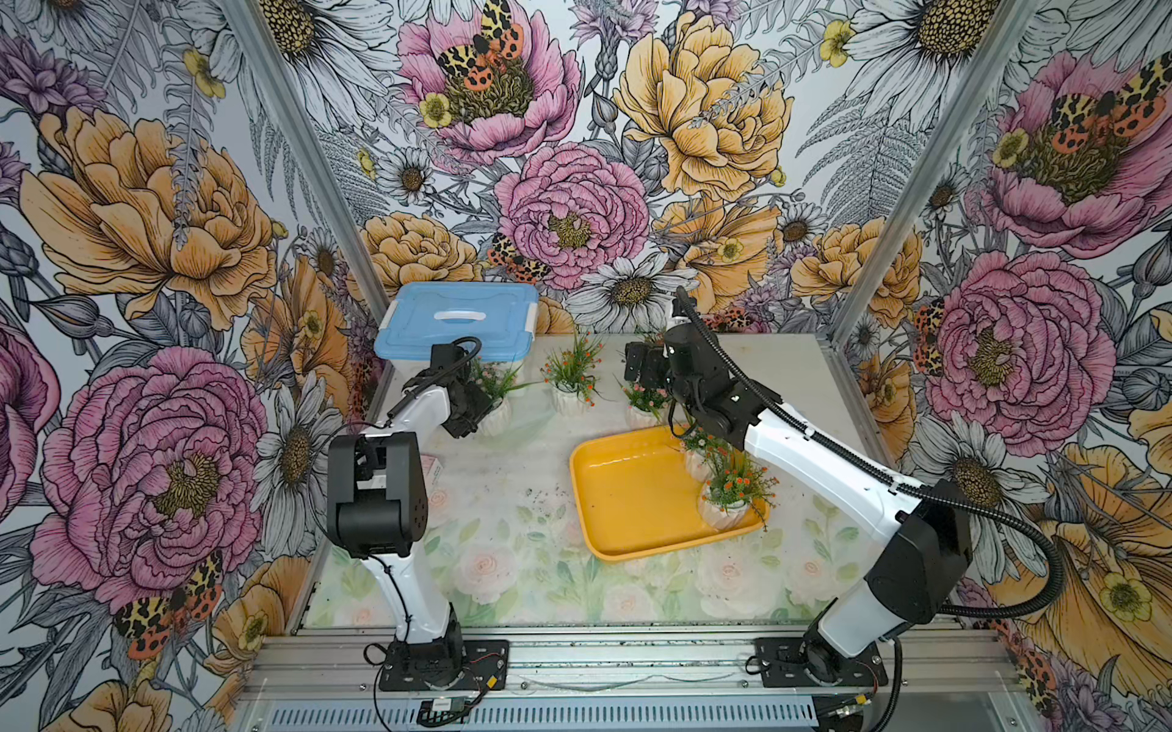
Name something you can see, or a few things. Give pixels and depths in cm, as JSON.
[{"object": "yellow plastic tray", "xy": [635, 495], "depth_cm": 94.7}]
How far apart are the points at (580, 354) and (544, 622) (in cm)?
52.1
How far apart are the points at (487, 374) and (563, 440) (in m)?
0.224
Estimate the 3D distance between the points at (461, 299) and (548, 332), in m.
0.281
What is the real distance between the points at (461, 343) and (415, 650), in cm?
52.1
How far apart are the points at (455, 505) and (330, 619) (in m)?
0.272
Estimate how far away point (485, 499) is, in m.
0.950
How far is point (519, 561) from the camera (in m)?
0.868
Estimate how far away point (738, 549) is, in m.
0.886
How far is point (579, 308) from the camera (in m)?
1.220
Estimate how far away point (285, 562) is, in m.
0.834
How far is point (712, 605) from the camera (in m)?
0.821
